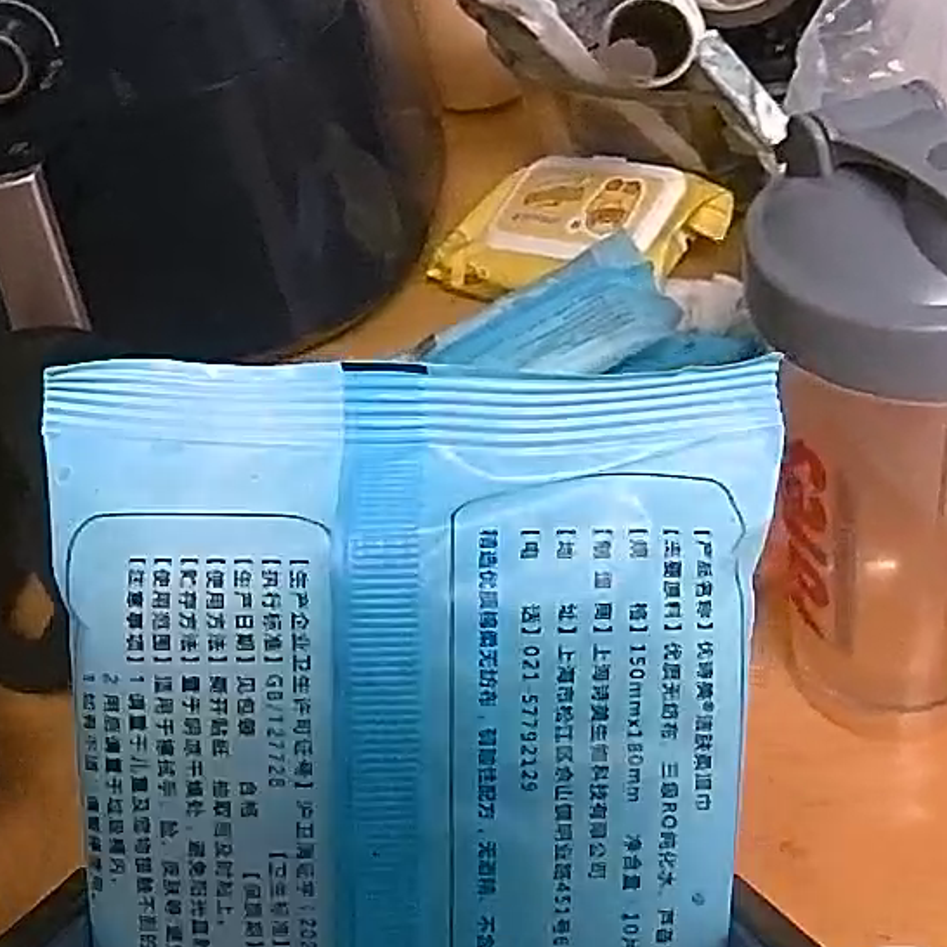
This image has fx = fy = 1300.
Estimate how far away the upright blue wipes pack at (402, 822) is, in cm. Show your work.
Real size ~ 6.3 cm
Edge pixels: (84, 822), (738, 822)
Size in pixels = 738 - 84 = 654 px
Distance from the camera = focal length * real size / size in pixels = 1300 * 6.3 / 654 = 12.5 cm
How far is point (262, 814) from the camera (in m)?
0.12
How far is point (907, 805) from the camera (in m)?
0.37
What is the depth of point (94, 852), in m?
0.12
